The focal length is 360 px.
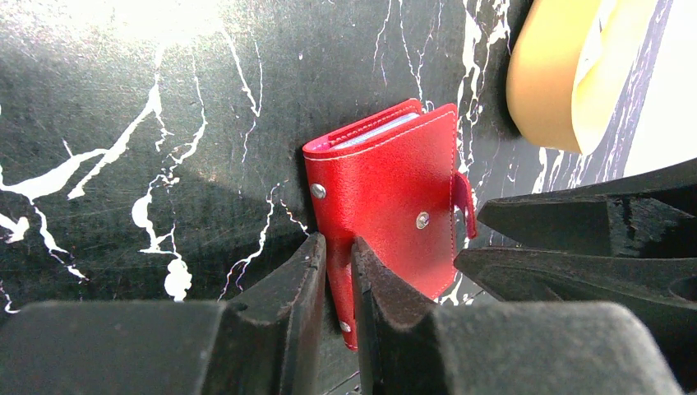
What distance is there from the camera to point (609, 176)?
1.677 ft

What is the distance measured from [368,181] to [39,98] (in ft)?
0.33

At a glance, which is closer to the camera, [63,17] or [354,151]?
[63,17]

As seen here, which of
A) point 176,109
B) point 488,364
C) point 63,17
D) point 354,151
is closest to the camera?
point 488,364

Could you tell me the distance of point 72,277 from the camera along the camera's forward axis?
9.6 cm

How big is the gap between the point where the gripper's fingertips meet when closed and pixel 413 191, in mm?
43

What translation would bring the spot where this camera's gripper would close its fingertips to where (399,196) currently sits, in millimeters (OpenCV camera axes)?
(27, -20, 6)

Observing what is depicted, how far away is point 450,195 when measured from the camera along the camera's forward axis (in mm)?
181

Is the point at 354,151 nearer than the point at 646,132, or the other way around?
the point at 354,151

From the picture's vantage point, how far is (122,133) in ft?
0.31

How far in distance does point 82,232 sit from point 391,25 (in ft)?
0.45

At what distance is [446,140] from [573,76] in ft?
0.30

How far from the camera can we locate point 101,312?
1.29 inches

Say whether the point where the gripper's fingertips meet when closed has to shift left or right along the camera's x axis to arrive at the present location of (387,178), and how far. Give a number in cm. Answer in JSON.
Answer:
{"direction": "right", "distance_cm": 2.1}

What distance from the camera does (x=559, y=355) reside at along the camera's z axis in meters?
0.03

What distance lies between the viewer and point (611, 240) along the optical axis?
0.15 meters

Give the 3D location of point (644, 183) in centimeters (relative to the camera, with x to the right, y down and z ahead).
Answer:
(11.7, -0.7, 13.6)

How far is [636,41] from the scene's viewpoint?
0.866 feet

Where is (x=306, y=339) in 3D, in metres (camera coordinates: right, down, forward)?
(-0.009, 0.035, 0.089)

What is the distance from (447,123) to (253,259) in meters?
0.10

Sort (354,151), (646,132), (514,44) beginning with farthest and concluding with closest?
1. (646,132)
2. (514,44)
3. (354,151)

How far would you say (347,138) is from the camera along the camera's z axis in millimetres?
144

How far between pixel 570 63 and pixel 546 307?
0.21 meters

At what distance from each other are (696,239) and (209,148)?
180 mm

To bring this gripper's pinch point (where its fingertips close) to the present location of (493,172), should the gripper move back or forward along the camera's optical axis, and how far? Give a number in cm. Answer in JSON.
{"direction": "forward", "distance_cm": 10.2}

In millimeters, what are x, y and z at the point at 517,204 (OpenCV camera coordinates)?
(82, 2, 166)

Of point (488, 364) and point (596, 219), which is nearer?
point (488, 364)
